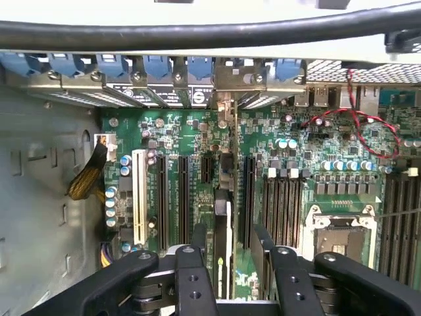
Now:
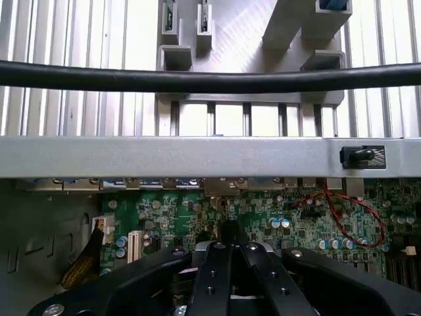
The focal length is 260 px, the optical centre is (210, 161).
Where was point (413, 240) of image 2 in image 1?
[416, 163]
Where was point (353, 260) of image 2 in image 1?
[355, 181]
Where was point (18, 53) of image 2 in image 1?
out of view
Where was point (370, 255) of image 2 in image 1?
[372, 176]
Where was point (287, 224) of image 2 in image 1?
[294, 144]
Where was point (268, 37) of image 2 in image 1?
out of view
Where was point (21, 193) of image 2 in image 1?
[15, 92]
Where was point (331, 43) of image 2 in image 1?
out of view
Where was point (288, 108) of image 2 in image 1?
hidden
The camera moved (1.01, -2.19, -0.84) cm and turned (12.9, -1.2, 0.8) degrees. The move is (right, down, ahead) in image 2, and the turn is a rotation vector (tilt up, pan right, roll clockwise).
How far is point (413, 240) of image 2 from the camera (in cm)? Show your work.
In image 1: (416, 163)
Lens distortion: small
With the camera's turn undone = (416, 163) rotated by (-12.9, 1.2, -0.8) degrees = (431, 220)
Parallax in y = 220 - 240 = -20 px
Pixels from centre = 220 - 161 = 59 px
Depth = (focal length · move down - pixels from centre · move ahead) / parallax = (260 · (-2.19) - 59 · (-0.84)) / (-20) = (-569.4 - (-49.56)) / (-20) = -519.84 / (-20) = 26.0 cm
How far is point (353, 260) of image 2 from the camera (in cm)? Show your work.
In image 1: (355, 181)
Lens distortion: small
With the camera's turn undone = (355, 181) rotated by (-12.9, 1.2, -0.8) degrees = (369, 240)
Parallax in y = 240 - 260 = -20 px
Pixels from centre = 240 - 161 = 79 px
Depth = (focal length · move down - pixels from centre · move ahead) / parallax = (260 · (-2.19) - 79 · (-0.84)) / (-20) = (-569.4 - (-66.36)) / (-20) = -503.04 / (-20) = 25.2 cm
